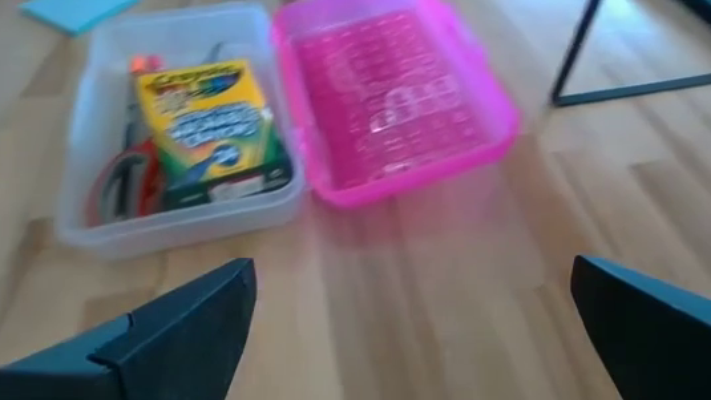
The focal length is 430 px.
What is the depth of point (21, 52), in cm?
37.5
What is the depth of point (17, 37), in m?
0.387
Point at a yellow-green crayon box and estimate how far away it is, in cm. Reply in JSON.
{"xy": [203, 104], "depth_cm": 26.9}
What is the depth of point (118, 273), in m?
0.249
